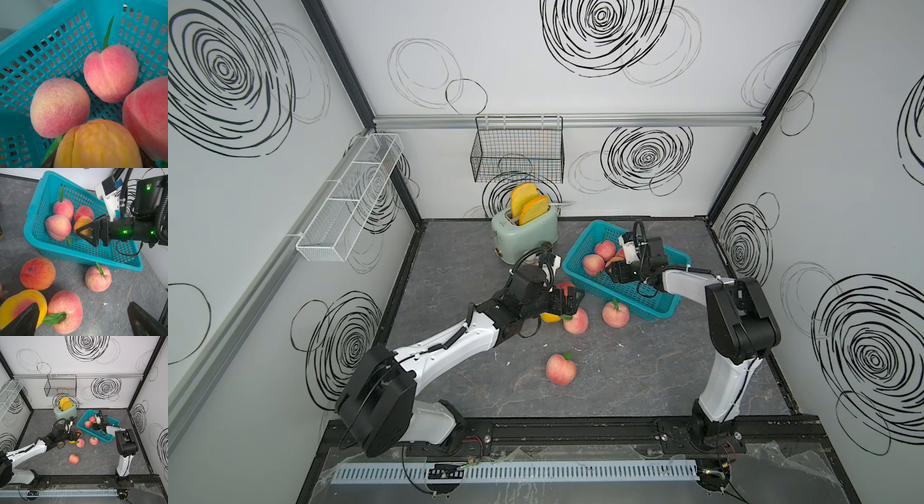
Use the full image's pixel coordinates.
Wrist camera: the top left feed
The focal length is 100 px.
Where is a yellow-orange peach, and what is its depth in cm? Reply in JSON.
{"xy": [98, 148], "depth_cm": 6.4}
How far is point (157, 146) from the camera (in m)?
0.080
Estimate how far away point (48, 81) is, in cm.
12.6
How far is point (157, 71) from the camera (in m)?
0.127
